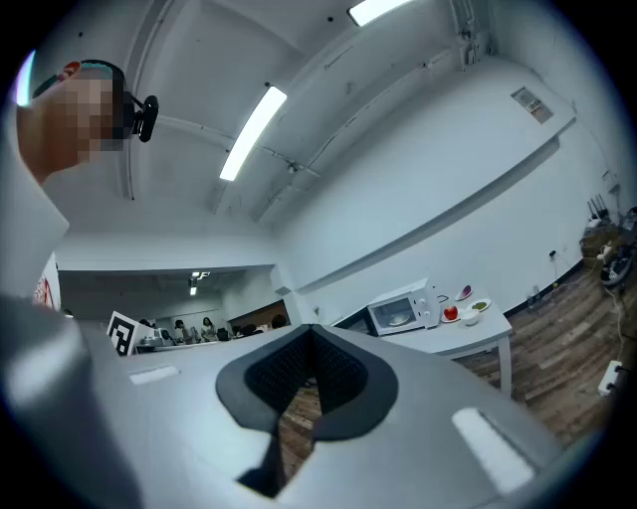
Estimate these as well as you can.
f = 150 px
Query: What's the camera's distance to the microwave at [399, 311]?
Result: 1.07 meters.
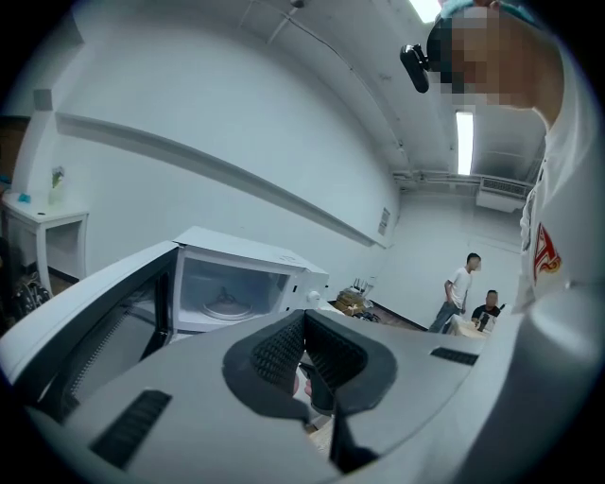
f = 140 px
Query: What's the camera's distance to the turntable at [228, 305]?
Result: 0.40 meters.
